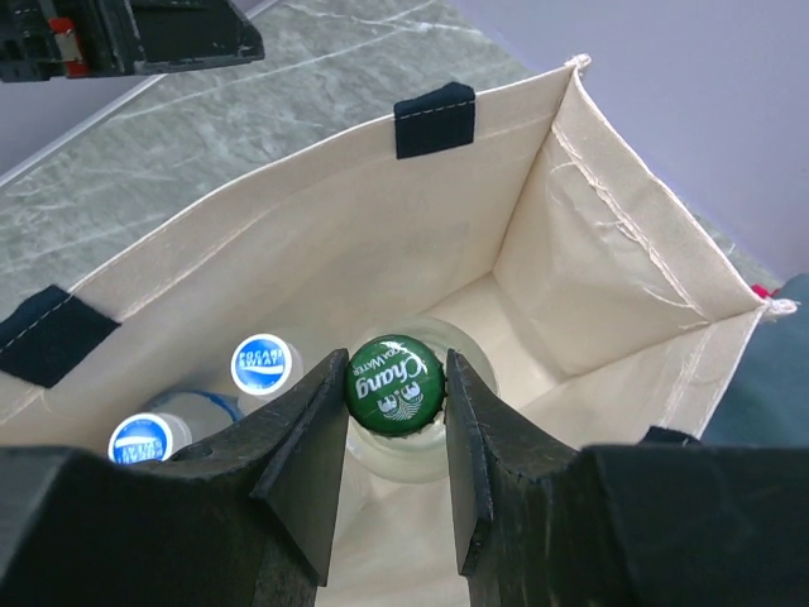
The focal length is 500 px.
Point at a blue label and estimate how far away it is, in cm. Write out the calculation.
Location: (142, 441)
Edge pixels: (114, 440), (167, 440)
Apparent span = 167 - 114 = 53 px
Real span: about 2.4 cm
Distance from the camera = focal length * real span / apparent span = 500 * 2.4 / 53 = 22.6 cm
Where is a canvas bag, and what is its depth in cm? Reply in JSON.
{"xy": [535, 237], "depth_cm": 32.2}
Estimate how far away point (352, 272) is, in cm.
32.8
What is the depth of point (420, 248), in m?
0.33
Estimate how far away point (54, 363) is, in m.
0.20
